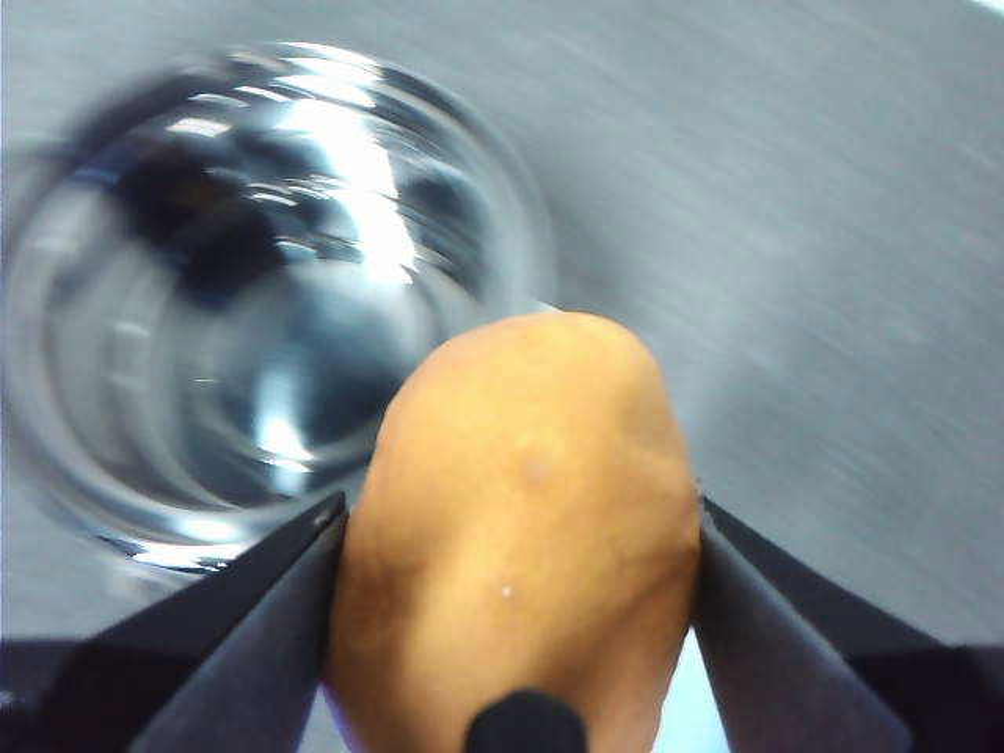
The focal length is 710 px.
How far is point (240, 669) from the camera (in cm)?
8.7
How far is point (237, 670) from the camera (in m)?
0.086
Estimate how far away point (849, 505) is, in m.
0.405
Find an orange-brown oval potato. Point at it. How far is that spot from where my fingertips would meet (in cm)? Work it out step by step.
Where the fingertips would meet: pixel (514, 510), depth ~ 13.4 cm
Orange-brown oval potato: pixel (521, 552), depth ~ 8.7 cm
Forward = object depth - fingertip depth = 8.7 - 13.4 = -4.7 cm
Right of the fingertips ~ 0.1 cm
Down from the fingertips ~ -0.4 cm
Total distance = sqrt(forward**2 + right**2 + down**2) = sqrt((-4.7)**2 + 0.1**2 + (-0.4)**2) = 4.7 cm
